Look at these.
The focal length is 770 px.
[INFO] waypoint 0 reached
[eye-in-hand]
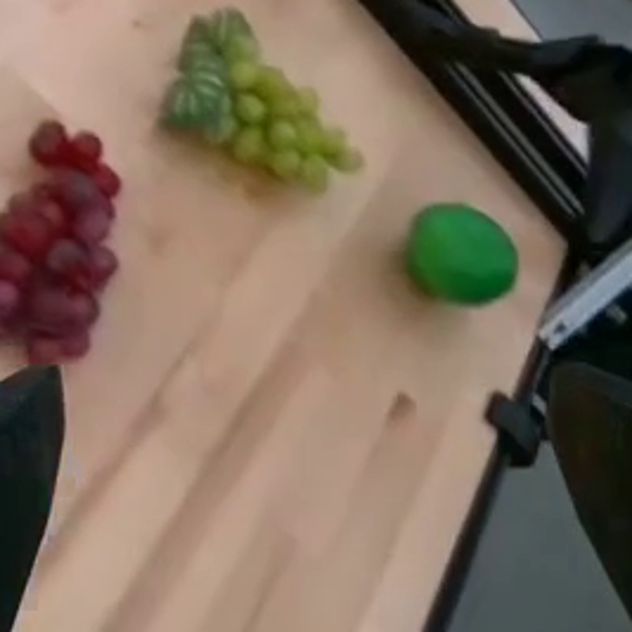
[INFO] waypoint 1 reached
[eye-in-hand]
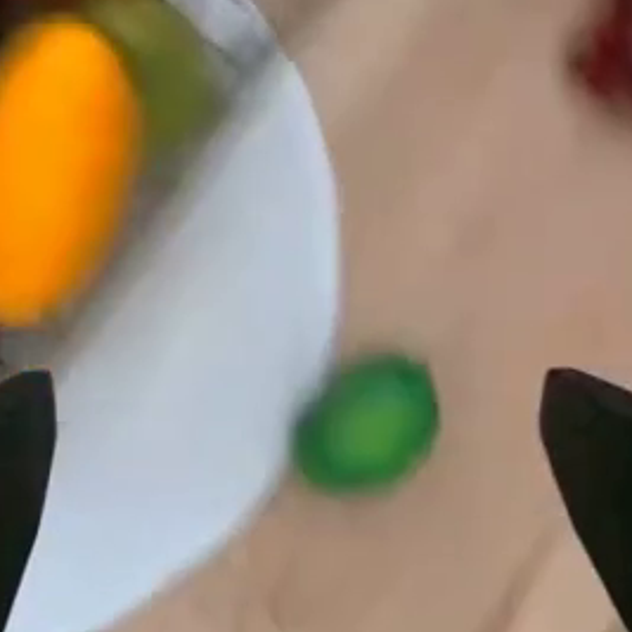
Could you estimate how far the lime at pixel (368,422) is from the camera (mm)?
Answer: Around 296 mm.
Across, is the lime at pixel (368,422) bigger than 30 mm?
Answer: Yes.
